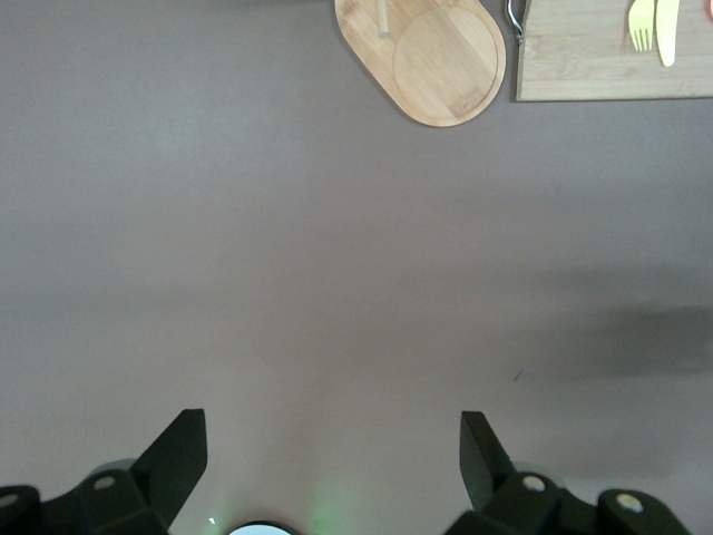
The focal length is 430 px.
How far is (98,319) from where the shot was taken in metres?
0.59

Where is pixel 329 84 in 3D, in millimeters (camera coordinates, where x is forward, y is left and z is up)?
(506, 36, 221)

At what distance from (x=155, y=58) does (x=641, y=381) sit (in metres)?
0.76

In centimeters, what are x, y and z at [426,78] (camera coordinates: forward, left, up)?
(49.3, -7.6, 22.2)

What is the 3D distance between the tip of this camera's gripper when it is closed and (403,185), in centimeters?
41.3

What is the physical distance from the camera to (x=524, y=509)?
94mm

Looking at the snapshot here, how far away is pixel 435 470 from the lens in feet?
2.12

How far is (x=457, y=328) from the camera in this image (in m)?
0.58

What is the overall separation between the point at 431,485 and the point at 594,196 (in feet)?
1.54

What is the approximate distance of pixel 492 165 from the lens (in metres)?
0.53

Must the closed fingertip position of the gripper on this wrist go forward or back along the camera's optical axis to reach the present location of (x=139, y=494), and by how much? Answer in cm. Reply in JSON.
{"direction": "back", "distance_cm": 6.3}

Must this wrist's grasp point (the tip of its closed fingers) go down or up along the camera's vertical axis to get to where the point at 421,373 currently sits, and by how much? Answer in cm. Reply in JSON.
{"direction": "down", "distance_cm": 7.9}

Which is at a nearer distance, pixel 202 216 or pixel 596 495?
pixel 202 216

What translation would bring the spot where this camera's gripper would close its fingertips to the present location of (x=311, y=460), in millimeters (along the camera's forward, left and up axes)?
(481, 63, -220)

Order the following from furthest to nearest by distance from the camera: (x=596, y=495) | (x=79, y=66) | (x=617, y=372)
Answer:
(x=596, y=495) → (x=617, y=372) → (x=79, y=66)

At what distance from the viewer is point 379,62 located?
489 millimetres

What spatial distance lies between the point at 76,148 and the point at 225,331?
0.967 ft

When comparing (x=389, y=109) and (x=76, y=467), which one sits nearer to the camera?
(x=389, y=109)

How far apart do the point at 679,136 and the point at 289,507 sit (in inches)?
29.14

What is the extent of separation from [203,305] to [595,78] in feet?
1.82

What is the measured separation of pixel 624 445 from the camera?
24.63 inches

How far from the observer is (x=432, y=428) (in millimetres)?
625

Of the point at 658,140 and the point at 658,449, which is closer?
the point at 658,140

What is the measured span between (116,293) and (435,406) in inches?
18.39

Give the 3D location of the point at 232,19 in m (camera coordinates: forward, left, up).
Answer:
(0.490, 0.146, 0.289)

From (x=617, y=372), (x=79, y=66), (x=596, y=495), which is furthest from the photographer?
(x=596, y=495)

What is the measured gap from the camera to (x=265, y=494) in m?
0.66
